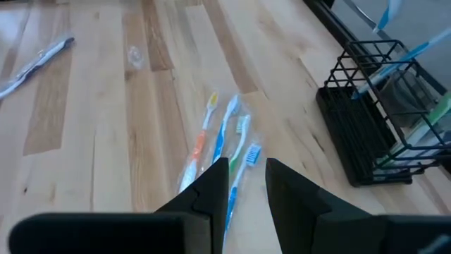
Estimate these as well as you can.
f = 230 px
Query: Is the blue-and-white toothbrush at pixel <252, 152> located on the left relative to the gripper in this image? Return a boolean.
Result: False
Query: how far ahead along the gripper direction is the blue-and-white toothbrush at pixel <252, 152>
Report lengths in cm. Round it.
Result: 17 centimeters ahead.
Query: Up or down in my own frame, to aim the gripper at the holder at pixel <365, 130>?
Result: It's down in the gripper's frame.
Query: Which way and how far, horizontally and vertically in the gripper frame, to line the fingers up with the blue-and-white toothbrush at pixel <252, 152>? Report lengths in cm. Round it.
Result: Shift 2 centimeters right and 8 centimeters down.
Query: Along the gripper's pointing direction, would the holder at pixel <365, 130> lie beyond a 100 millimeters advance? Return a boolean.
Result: True
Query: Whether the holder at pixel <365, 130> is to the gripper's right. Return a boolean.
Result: True
